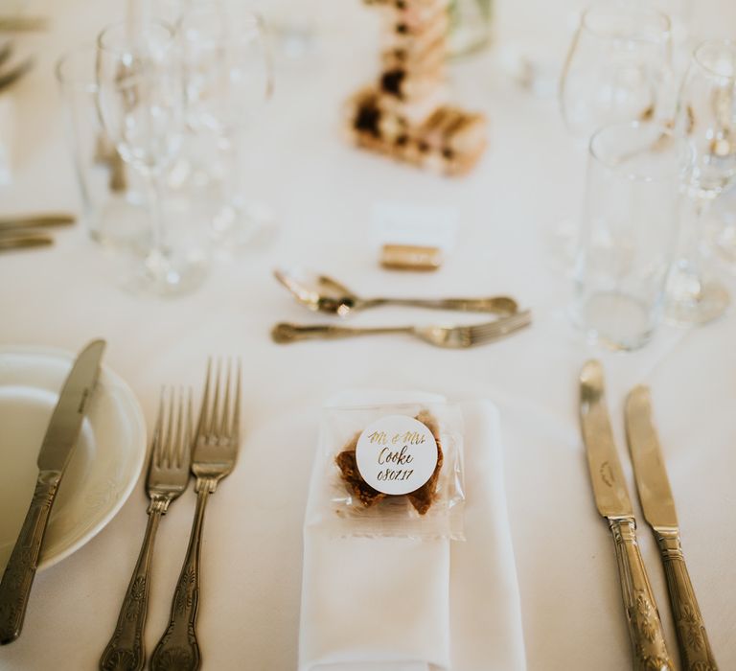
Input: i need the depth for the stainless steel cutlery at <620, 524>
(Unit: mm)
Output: 671 mm
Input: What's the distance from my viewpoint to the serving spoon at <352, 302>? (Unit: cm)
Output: 81.3 cm
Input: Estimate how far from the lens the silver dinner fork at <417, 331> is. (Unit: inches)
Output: 31.1 in
